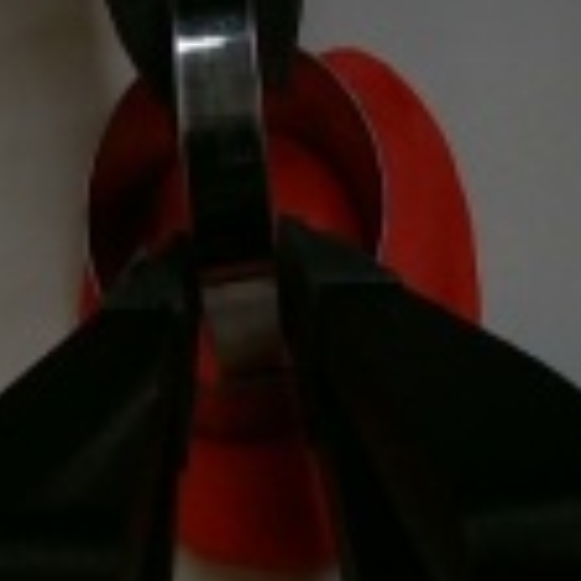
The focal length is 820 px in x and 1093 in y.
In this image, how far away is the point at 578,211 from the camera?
17.0 cm

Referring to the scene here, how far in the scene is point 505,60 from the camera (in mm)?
181

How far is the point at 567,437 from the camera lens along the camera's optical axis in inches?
3.33

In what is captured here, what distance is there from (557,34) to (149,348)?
117mm

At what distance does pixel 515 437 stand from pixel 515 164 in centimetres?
9.7

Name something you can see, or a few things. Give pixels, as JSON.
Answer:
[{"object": "dough", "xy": [405, 206]}, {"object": "cutter", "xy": [232, 49]}]

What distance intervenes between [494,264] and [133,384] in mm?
94

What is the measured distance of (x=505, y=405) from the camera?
90 mm

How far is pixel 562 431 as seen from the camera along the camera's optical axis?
0.279 feet

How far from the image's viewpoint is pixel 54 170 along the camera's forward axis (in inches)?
7.25

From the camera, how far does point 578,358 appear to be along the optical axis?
0.533ft

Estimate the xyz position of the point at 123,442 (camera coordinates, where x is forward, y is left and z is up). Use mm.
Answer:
(86, 18, -12)

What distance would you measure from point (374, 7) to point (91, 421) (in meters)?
0.122

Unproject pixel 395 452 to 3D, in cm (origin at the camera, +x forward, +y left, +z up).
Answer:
(9.0, -1.1, -1.3)

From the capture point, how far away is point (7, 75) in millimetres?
192
